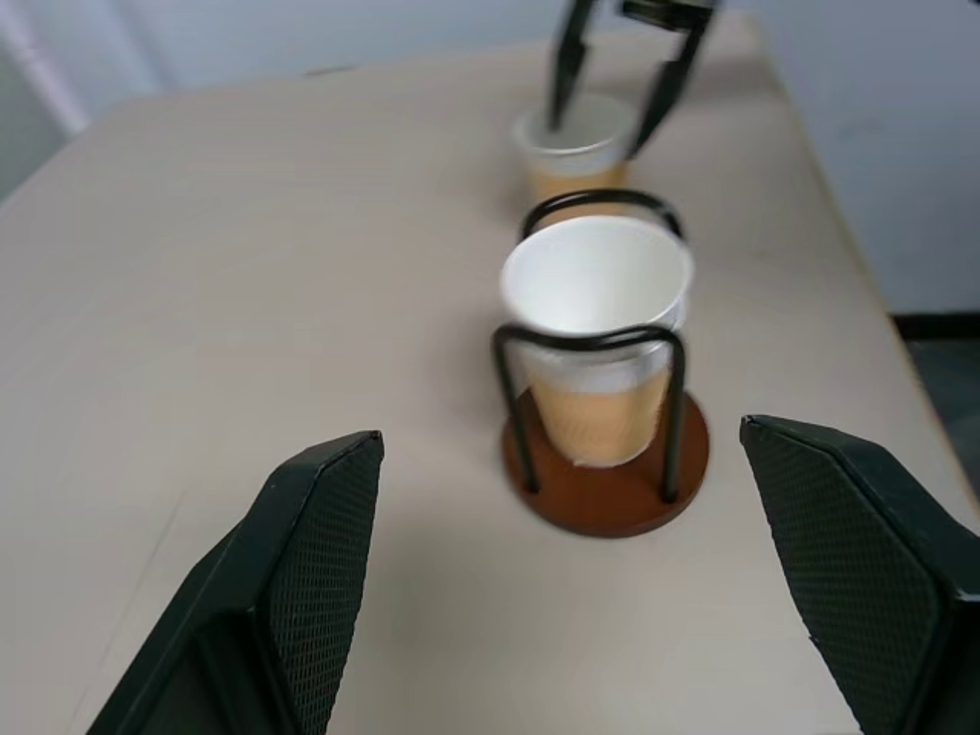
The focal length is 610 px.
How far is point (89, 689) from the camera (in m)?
0.269
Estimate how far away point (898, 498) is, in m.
0.069
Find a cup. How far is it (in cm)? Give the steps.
Location: (579, 156)
Edges: (524, 154), (631, 135)
Apparent span = √((631 − 524)² + (154 − 135)²) = 109 px
True span ≈ 6.4 cm
Distance = focal length × true span ÷ apparent span = 610 × 6.4 ÷ 109 = 35.8 cm
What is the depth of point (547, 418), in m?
0.277
